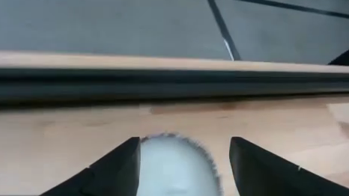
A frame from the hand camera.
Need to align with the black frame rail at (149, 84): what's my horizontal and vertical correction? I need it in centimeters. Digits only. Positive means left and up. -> 2.2, 1.0
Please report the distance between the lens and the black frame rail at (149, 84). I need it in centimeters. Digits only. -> 17.9
